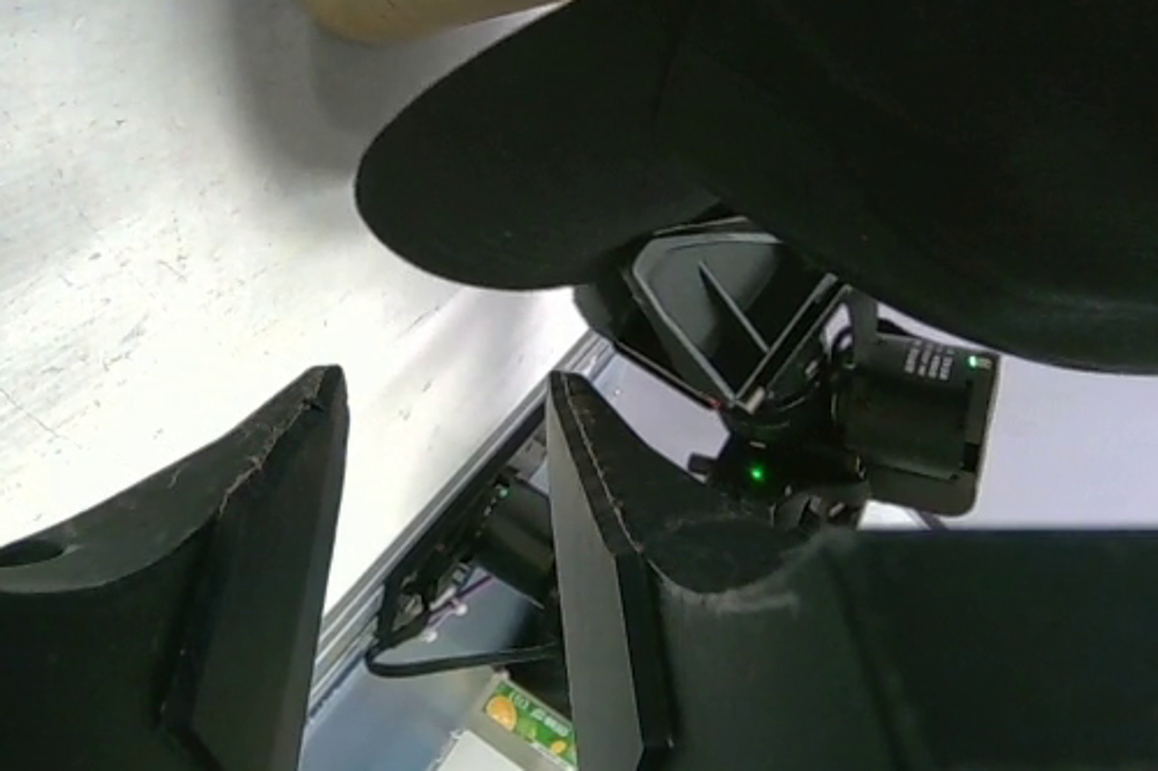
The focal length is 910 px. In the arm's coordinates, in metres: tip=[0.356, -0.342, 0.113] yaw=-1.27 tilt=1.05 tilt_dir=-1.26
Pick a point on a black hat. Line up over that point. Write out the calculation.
Black hat: at (941, 59)
Where the gripper would land: (56, 198)
Gap right in the image ≈ 0.050 m
Gap up in the image ≈ 0.051 m
Image right, in the arm's axes = (cos(yaw), sin(yaw)) = (cos(-1.27), sin(-1.27)) = (0.296, -0.955)
Image up, in the arm's axes = (-sin(yaw), cos(yaw)) = (0.955, 0.296)
Move = gap right × image right + gap up × image up = 0.050 × (0.296, -0.955) + 0.051 × (0.955, 0.296) = (0.064, -0.033) m
Goal = tip + move = (0.356, -0.342) + (0.064, -0.033) = (0.420, -0.375) m
Distance to move = √(0.064² + (-0.033)²) = 0.072 m
Lined up already (within 0.02 m)? 0.072 ≥ 0.02, so no
